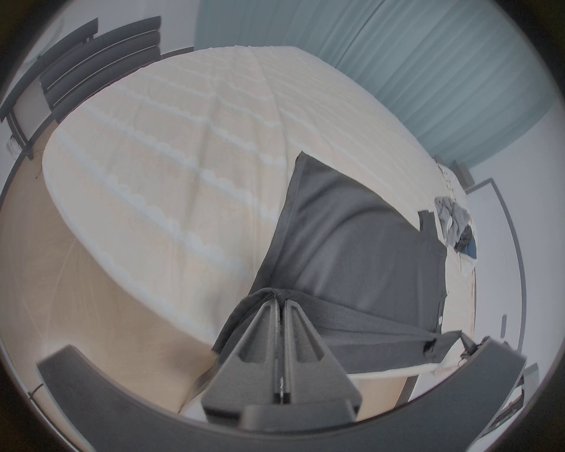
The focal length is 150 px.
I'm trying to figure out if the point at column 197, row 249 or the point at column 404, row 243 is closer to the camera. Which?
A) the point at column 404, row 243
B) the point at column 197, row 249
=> B) the point at column 197, row 249
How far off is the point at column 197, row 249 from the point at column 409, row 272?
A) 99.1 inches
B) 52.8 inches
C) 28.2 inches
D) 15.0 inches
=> D) 15.0 inches
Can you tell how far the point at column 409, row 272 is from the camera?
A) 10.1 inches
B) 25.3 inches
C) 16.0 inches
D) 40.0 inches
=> A) 10.1 inches
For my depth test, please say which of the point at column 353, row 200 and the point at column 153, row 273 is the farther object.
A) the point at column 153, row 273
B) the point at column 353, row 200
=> B) the point at column 353, row 200
